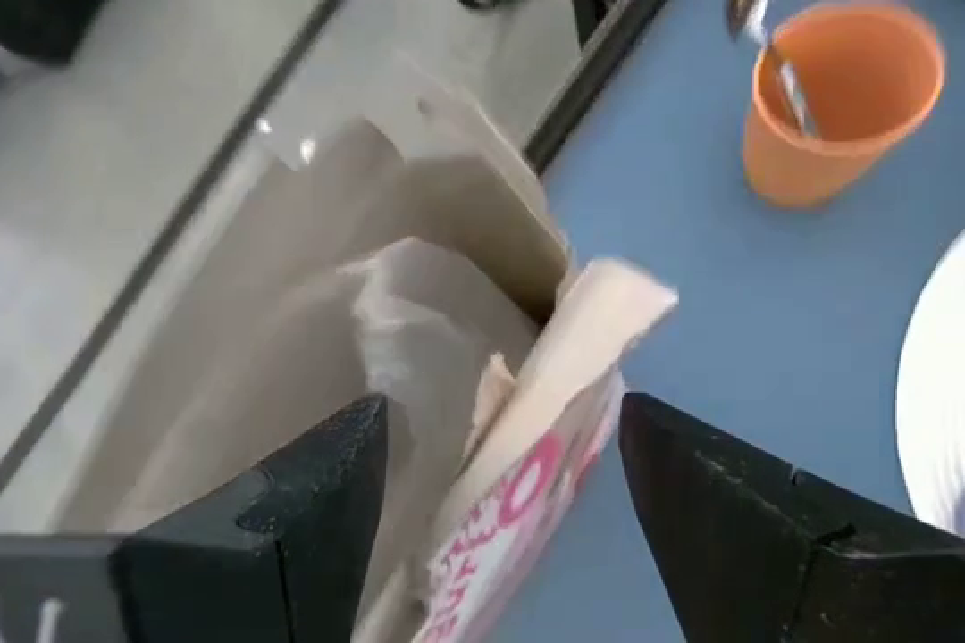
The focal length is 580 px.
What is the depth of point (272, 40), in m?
1.67
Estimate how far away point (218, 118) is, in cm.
168.2
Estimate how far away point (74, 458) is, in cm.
160.6
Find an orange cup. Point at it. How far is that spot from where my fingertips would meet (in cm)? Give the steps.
Where the fingertips would meet: at (508, 428), depth: about 11.0 cm
Orange cup: at (862, 47), depth: about 28.6 cm
Forward = object depth - fingertip depth = 28.6 - 11.0 = 17.6 cm
Right of the fingertips: about 19.3 cm
Down from the fingertips: about -15.9 cm
Total distance = sqrt(forward^2 + right^2 + down^2) = sqrt(17.6^2 + 19.3^2 + (-15.9)^2) = 30.6 cm
